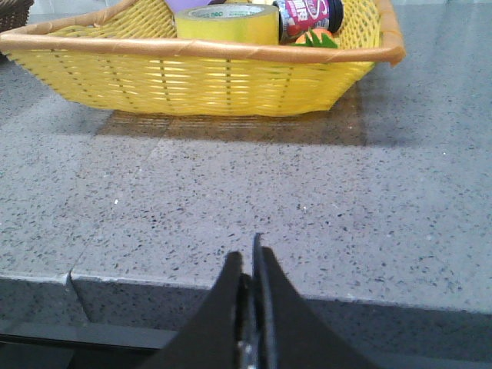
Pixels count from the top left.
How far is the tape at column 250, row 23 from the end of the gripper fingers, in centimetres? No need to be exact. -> About 31 centimeters from the tape at column 250, row 23.
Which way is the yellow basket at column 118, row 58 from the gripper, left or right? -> That's left.
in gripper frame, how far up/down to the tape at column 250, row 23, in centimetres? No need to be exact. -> Go 8 centimeters up.
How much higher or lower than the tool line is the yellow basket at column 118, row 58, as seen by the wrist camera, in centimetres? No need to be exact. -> 5 centimeters up in the tool frame.
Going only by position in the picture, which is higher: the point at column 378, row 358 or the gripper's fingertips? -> The gripper's fingertips are higher in the picture.
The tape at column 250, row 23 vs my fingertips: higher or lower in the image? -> The tape at column 250, row 23 is higher in the image.
